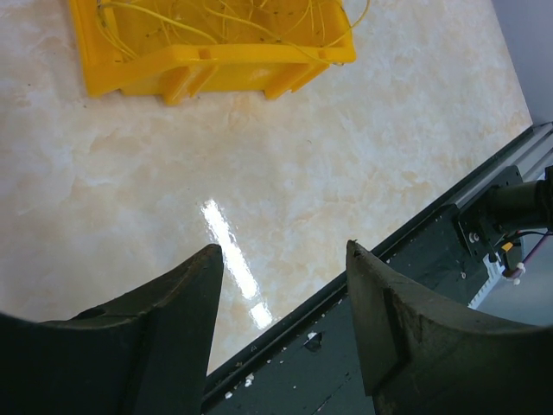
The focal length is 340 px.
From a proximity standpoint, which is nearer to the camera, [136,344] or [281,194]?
[136,344]

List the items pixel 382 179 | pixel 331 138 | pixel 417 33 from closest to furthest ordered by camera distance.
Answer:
1. pixel 331 138
2. pixel 382 179
3. pixel 417 33

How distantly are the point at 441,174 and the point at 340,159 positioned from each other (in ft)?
0.562

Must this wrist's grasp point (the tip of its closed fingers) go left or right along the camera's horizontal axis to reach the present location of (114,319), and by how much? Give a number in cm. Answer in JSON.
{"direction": "left", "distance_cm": 3.5}

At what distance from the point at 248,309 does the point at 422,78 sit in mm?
365

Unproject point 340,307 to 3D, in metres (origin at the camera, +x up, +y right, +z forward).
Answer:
(-0.092, 0.056, 0.314)

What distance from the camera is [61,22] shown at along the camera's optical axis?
0.221m

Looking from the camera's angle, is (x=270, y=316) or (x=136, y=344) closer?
(x=136, y=344)

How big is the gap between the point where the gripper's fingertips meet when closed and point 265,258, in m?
0.134

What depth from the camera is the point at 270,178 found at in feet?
0.961

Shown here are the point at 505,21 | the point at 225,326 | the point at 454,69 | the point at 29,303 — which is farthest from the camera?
the point at 505,21

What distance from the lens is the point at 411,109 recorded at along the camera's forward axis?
0.413m

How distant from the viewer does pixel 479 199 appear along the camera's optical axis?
45.3 centimetres

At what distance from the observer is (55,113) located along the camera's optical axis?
0.213m

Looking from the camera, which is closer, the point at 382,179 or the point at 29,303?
the point at 29,303

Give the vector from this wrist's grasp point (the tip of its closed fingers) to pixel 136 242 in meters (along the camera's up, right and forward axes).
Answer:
(-0.004, -0.099, 0.080)

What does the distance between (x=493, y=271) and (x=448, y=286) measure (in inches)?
4.40

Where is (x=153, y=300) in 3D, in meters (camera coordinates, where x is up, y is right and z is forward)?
(-0.023, -0.032, 0.085)

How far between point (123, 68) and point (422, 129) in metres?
0.353

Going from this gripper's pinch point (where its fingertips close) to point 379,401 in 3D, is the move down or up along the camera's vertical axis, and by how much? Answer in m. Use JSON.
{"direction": "down", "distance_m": 0.037}

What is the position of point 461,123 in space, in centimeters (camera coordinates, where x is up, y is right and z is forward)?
(11.9, 25.5, 47.1)

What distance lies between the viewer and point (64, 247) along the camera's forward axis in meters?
0.207

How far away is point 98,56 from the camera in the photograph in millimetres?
196

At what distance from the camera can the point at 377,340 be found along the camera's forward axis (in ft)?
0.322

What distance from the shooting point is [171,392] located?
0.275 feet

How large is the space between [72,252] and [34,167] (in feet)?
0.184

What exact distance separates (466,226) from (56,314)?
0.434 metres
